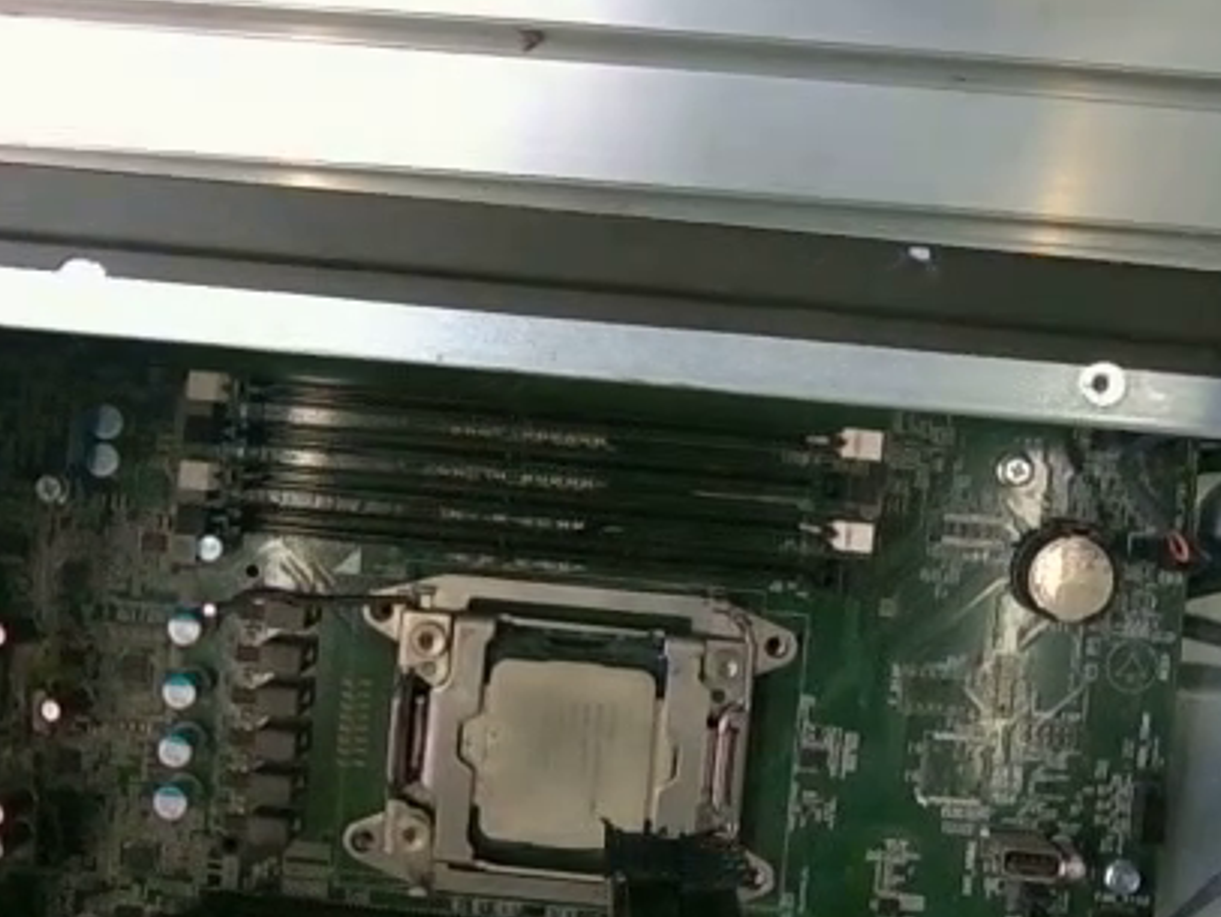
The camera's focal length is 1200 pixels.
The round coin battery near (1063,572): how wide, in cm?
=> 2.5
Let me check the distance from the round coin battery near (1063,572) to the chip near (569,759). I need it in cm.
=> 12.4
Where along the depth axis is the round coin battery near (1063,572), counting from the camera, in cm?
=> 27.9
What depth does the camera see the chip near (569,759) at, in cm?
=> 28.0
